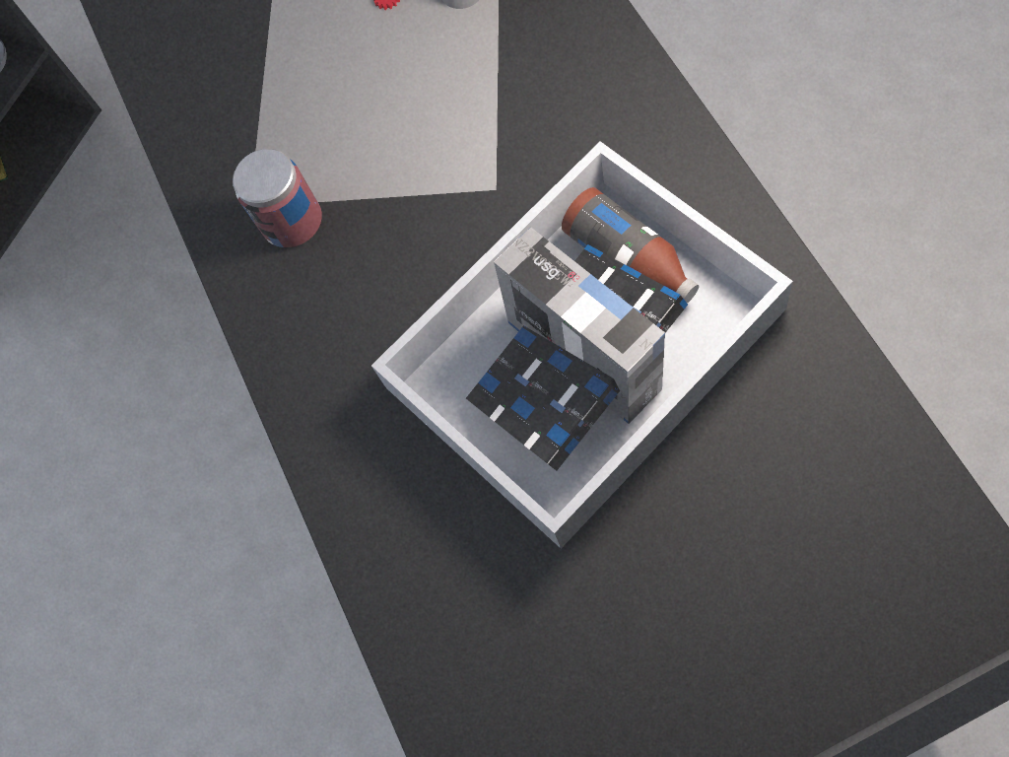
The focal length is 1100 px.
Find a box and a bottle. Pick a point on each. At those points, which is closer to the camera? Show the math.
Box: pixel (582, 318), depth ≈ 119.1 cm
Bottle: pixel (625, 240), depth ≈ 132.0 cm
Depths: 119.1 < 132.0
Closer to the camera: box
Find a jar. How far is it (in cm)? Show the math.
Pixel: (277, 197)
Opposite edges: (249, 155), (306, 240)
Span in the image = sqrt((306 - 249)^2 + (240 - 155)^2) = 102 px
Actual span ≈ 13.2 cm
Distance = focal length * actual span / span in the image = 1100 * 13.2 / 102 = 142.4 cm
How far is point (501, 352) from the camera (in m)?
1.362
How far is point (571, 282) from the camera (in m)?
1.211
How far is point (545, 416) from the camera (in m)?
1.243
